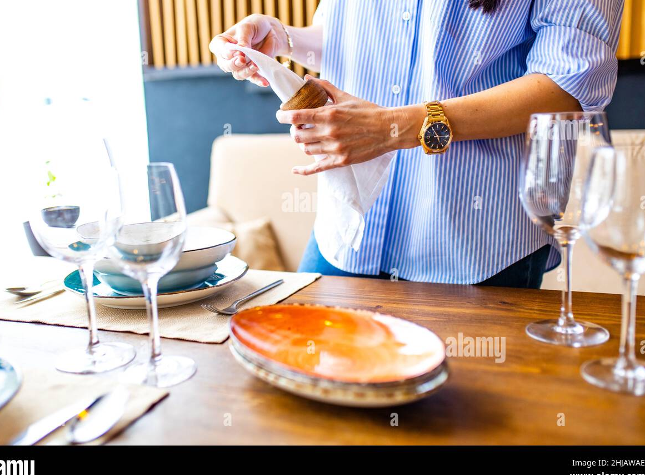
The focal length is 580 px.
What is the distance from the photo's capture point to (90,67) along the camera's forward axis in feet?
11.3

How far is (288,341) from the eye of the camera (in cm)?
63

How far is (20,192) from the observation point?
25.0 inches

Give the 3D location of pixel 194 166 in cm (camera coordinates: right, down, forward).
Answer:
(-67, -37, 301)

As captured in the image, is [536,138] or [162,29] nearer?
[536,138]

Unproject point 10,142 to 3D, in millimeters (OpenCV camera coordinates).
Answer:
(-1890, -573, 3457)

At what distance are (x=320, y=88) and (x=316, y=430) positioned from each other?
0.55 m

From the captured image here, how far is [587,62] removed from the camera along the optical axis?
0.93m

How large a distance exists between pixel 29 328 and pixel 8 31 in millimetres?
3194

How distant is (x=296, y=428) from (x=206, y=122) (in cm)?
259

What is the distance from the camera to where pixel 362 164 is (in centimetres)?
96

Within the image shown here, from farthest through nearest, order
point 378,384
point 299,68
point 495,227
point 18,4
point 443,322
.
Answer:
point 18,4
point 299,68
point 495,227
point 443,322
point 378,384

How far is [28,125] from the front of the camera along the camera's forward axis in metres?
3.47

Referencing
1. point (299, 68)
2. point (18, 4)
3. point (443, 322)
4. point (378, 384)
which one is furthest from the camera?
point (18, 4)

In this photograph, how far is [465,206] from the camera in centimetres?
112

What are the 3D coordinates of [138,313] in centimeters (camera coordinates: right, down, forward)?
(-26, 11, 81)

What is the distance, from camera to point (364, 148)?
91cm

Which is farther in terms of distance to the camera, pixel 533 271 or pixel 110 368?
pixel 533 271

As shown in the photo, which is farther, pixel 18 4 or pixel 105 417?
pixel 18 4

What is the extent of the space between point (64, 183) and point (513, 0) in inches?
31.0

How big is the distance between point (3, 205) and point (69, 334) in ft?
10.9

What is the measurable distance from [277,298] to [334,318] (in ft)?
0.67

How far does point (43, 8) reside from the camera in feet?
11.0
